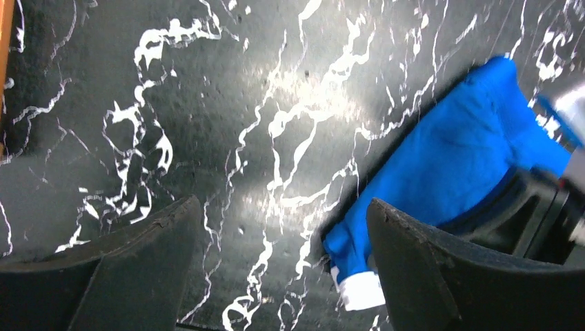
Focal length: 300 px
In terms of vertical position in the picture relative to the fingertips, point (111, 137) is further up.
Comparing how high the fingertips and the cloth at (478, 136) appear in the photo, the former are lower.
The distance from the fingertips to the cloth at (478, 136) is 7.7 inches.
